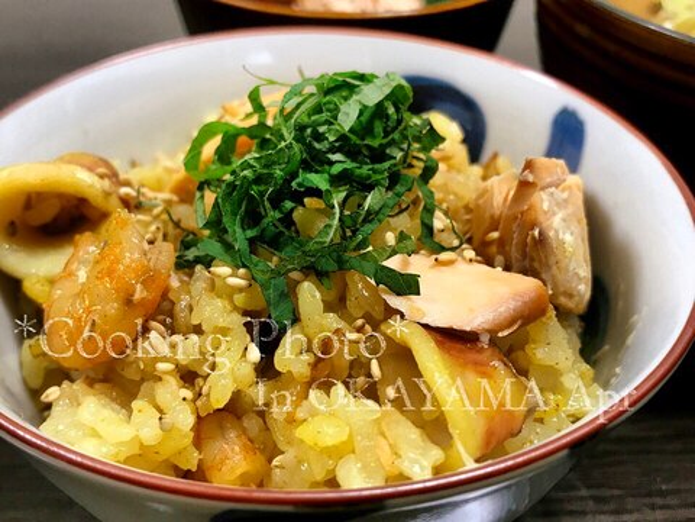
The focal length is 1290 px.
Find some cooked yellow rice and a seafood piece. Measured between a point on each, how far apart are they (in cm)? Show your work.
Cooked yellow rice: at (296, 379), depth ≈ 20.7 cm
Seafood piece: at (468, 296), depth ≈ 21.2 cm
Gap across the image ≈ 3.1 cm
Depth gap = 21.2 − 20.7 = 0.5 cm
Total distance = √(gap across the image² + depth gap²) = √(3.1² + 0.5²) = 3.1 cm
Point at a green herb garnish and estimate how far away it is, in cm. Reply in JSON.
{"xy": [323, 166], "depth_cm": 22.5}
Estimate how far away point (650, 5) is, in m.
0.296
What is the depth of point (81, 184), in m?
0.233
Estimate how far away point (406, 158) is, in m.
0.232
